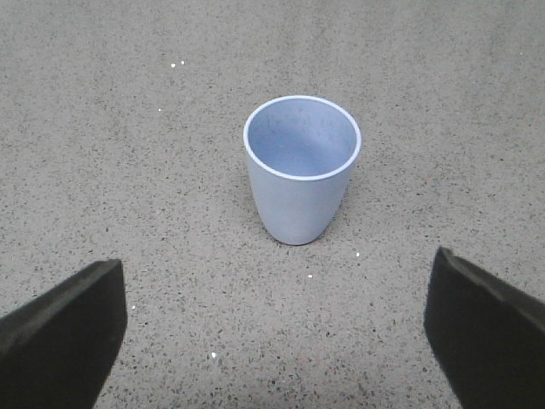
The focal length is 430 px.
what depth is the blue cup at

355 millimetres

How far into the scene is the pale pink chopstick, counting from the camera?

Can't see any pale pink chopstick

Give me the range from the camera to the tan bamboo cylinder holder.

No tan bamboo cylinder holder in view

How much distance lies between the spot at pixel (473,339) and the spot at pixel (160,98), point to point?

428 millimetres

Pick the farther one: the spot at pixel (54,350) or the spot at pixel (161,400).

The spot at pixel (161,400)

